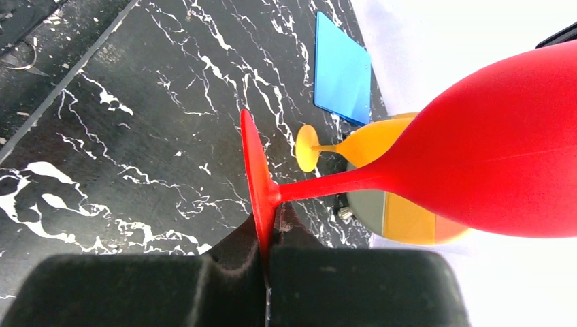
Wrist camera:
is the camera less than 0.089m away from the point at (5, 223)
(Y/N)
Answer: N
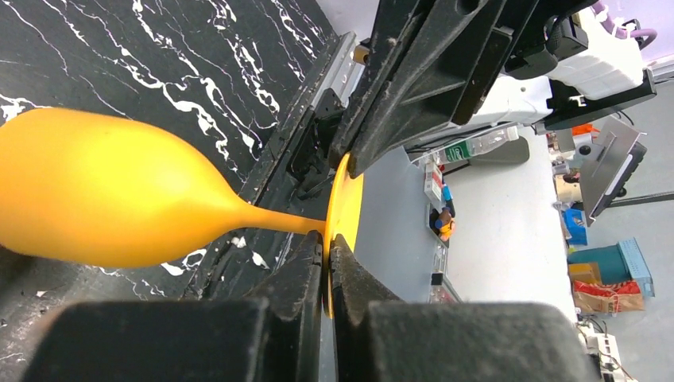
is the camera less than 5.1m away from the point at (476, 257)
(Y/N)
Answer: Y
